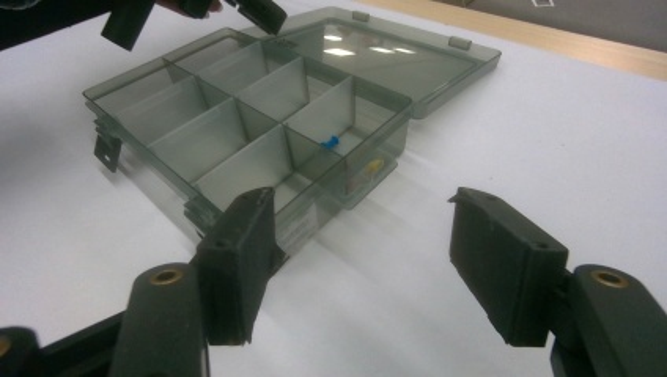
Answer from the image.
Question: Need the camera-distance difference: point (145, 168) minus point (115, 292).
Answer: by 2.4 in

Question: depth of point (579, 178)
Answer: 8.4 in.

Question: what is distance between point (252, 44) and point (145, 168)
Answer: 4.9 in or so.

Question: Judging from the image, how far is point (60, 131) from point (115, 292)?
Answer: About 7.1 in.

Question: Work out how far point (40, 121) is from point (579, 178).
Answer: I get 16.5 in.

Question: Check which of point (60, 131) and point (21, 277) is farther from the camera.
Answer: Point (60, 131), by depth.

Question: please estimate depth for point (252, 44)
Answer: Maybe 10.6 in.

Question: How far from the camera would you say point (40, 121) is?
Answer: The camera is 11.6 in from point (40, 121).

